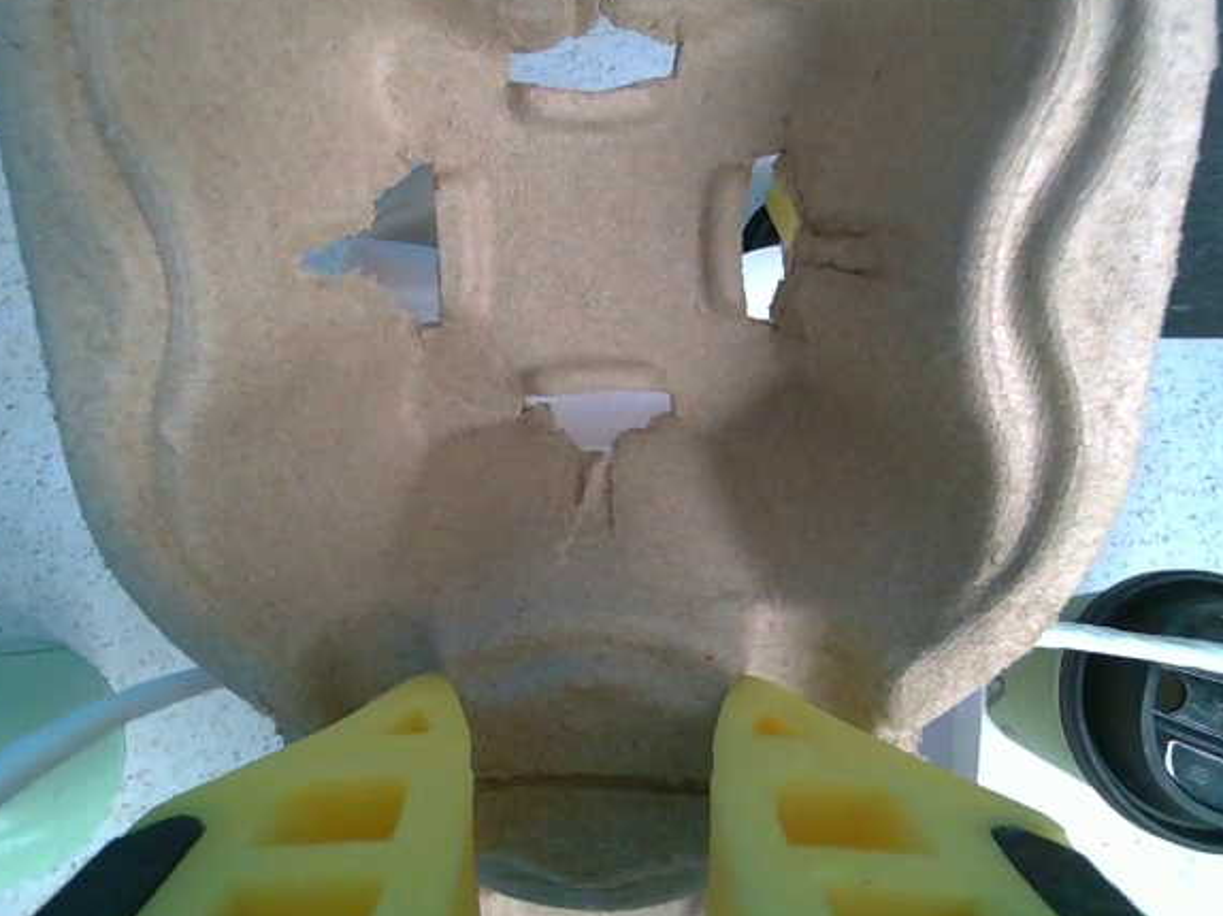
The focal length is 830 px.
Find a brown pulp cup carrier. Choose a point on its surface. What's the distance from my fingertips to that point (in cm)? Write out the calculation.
Where the fingertips would meet: at (592, 731), depth ≈ 9.3 cm
Brown pulp cup carrier: at (582, 344), depth ≈ 11.6 cm
Forward = object depth - fingertip depth = 11.6 - 9.3 = 2.3 cm
Right of the fingertips ≈ -0.1 cm
Down from the fingertips ≈ -4.6 cm
Straight-line distance = √(forward² + right² + down²) = √(2.3² + (-0.1)² + (-4.6)²) = 5.1 cm
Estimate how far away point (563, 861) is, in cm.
8.5
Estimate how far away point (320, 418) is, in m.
0.097
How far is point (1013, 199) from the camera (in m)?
0.071
